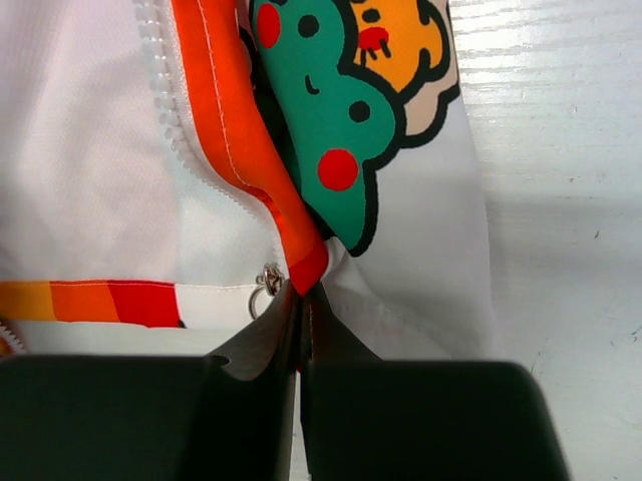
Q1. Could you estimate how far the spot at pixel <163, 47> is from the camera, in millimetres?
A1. 139

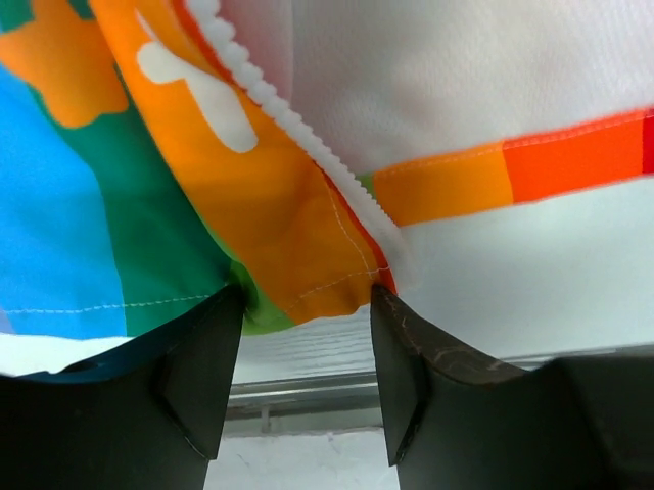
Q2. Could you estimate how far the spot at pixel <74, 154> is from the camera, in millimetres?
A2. 114

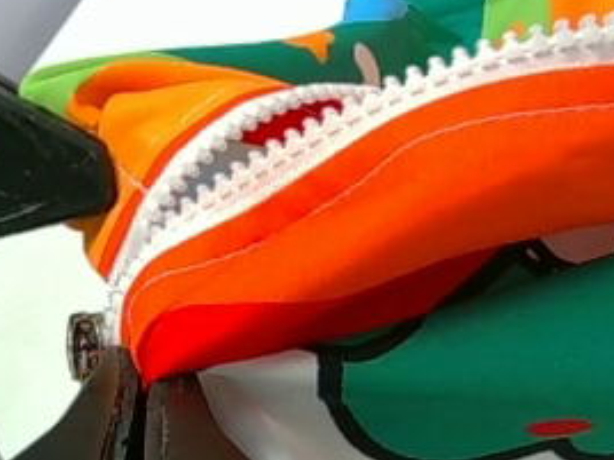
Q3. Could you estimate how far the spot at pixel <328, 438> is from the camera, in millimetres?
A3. 135

